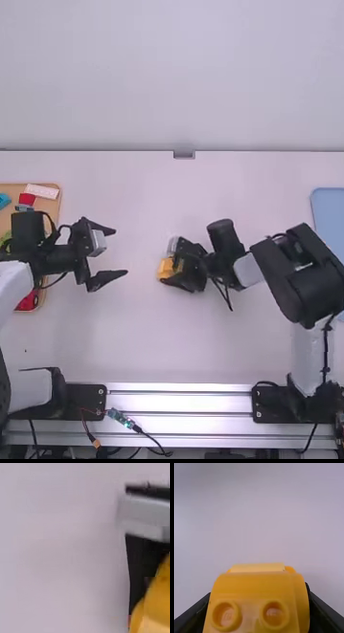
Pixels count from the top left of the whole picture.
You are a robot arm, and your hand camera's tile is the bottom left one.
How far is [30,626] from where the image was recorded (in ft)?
0.967

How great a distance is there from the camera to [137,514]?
19.4cm

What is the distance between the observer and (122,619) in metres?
0.281

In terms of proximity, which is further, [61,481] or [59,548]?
[61,481]

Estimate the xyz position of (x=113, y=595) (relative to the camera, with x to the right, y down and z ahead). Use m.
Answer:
(0.028, 0.046, 0.300)

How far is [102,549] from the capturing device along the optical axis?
0.344 metres

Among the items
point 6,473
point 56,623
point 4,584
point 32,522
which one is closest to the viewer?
point 56,623

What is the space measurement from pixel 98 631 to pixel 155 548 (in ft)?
0.300

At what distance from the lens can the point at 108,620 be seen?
0.283m

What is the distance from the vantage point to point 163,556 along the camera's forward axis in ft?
0.851

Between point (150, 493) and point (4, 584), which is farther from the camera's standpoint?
point (4, 584)

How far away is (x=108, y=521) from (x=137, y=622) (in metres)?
0.157

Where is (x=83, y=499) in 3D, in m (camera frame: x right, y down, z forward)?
(-0.001, -0.064, 0.411)

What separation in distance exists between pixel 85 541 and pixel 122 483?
4.46 inches

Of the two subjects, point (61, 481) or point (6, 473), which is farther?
point (6, 473)

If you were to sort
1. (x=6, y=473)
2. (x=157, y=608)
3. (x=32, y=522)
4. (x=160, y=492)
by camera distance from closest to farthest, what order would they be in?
(x=160, y=492)
(x=157, y=608)
(x=32, y=522)
(x=6, y=473)

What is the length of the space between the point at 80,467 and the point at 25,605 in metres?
0.238

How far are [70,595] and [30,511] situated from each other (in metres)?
0.148

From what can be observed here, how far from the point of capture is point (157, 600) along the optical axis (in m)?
0.233

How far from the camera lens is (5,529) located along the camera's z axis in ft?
1.295

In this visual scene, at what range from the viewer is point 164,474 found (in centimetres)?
41.8

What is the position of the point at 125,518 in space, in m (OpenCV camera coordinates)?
(0.026, -0.019, 0.200)

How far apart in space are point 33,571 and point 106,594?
87 millimetres
